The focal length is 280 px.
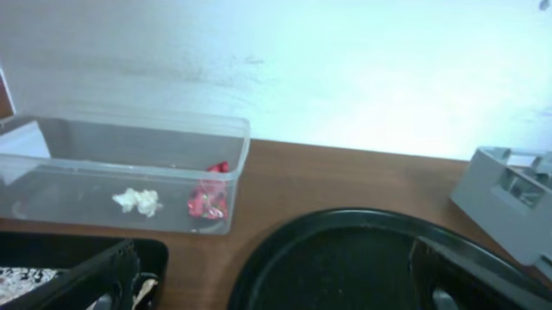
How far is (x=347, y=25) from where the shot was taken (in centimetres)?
53.7

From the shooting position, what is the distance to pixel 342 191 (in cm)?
48.6

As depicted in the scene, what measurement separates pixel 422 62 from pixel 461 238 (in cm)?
36.2

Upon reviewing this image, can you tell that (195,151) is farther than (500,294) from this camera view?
Yes

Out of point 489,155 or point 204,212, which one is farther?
point 489,155

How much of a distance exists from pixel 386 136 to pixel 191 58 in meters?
0.457

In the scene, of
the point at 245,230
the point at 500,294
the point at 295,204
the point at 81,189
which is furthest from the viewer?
the point at 295,204

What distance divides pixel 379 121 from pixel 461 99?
179mm

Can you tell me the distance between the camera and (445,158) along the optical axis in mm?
666

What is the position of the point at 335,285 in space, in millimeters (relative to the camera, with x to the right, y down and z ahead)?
(64, 143, 306)

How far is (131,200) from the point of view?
1.044 ft

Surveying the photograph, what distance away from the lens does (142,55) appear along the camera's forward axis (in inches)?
21.87

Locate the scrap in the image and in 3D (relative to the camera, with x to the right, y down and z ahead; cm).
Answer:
[139, 200], at (-15.7, 5.1, 31.8)

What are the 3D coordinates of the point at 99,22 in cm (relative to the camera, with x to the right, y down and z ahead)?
(-33.7, -25.2, 52.6)

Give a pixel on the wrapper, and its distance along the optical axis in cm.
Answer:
[208, 198], 31.9 cm

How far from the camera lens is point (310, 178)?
0.512 metres

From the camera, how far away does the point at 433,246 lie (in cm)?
8.4

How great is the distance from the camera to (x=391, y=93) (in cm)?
59.5

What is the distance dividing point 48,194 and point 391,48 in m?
0.602
